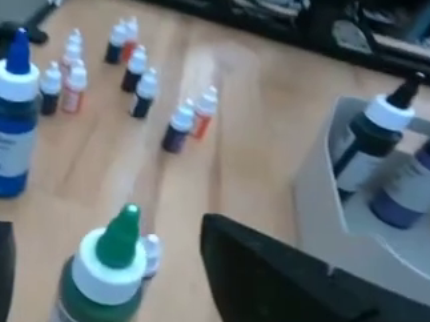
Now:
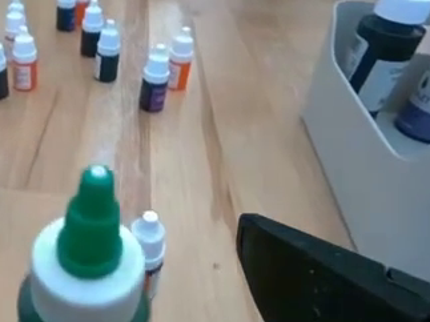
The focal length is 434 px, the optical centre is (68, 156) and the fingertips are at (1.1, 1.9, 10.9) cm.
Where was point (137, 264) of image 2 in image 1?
[141, 268]
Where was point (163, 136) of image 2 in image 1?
[176, 175]
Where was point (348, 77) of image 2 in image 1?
[333, 160]
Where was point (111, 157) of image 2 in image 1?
[130, 184]
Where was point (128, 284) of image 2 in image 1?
[134, 276]
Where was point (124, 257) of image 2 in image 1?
[135, 261]
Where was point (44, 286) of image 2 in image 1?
[83, 264]
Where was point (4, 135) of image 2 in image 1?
[49, 147]
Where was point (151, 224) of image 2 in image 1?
[151, 243]
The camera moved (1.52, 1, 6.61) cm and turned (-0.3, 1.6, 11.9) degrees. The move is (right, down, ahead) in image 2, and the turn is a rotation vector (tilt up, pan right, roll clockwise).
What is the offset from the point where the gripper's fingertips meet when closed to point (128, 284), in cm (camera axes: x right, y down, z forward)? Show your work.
Same point in image 1: (134, 276)
Lens distortion: small, but there's too little parallax to triangulate reliably
Depth ≈ 9.6 cm
Right of the camera = (x - centre x) · depth / focal length = (128 - 68) · 9.6 / 434 = 1.3 cm
Down from the camera = (y - centre y) · depth / focal length = (284 - 156) · 9.6 / 434 = 2.8 cm
From the fingertips = (right, down, depth) - fingertips = (1.3, 2.8, 9.6) - (1.1, 1.9, 10.9) = (0.2, 0.9, -1.3) cm
Between the fingers? yes
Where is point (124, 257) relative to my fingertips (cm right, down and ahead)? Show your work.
Same point in image 1: (135, 261)
Lens distortion: small
Without the rotation = (135, 261) rotated by (0.3, -1.6, -11.9) degrees = (142, 243)
Disparity in x = 142 - 124 = 18 px
Pixels from centre = 142 - 68 = 74 px
Depth = (focal length · move right - pixels from centre · move ahead) / disparity = (434 · 1.52 - 74 · 6.61) / 18 = (659.68 - 489.14) / 18 = 170.54 / 18 = 9.5 cm
Right of the camera = (x - centre x) · depth / focal length = (124 - 68) · 9.5 / 434 = 1.2 cm
Down from the camera = (y - centre y) · depth / focal length = (257 - 156) · 9.5 / 434 = 2.2 cm
From the fingertips = (right, down, depth) - fingertips = (1.2, 2.2, 9.5) - (1.1, 1.9, 10.9) = (0.1, 0.3, -1.4) cm
Between the fingers? yes
